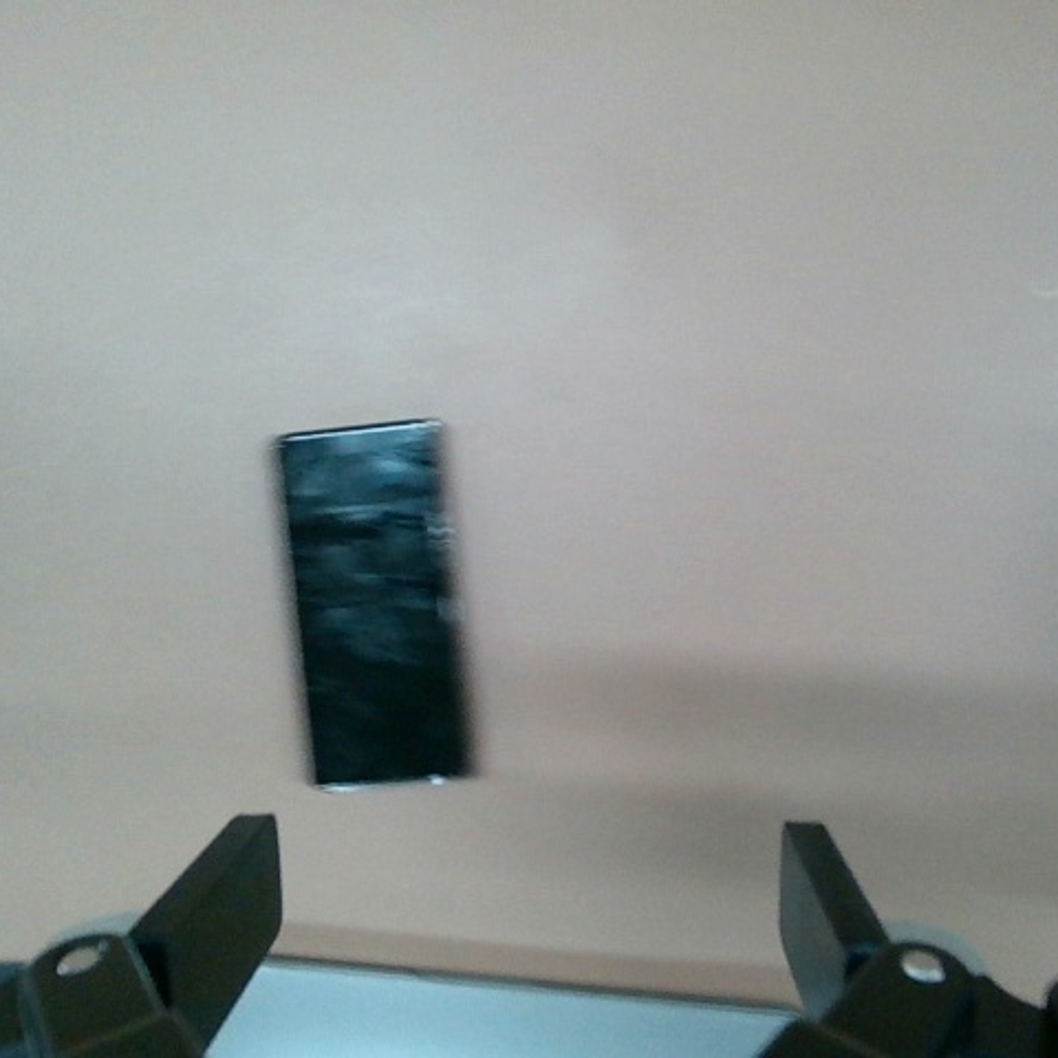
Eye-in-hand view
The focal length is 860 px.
Question: Before I go further, how long is the long slim black phone at (371, 530) (millimeters)?
Answer: I make the long slim black phone at (371, 530) about 160 millimeters.

Question: the long slim black phone at (371, 530), width
Use millimeters.
Answer: roughly 71 millimeters

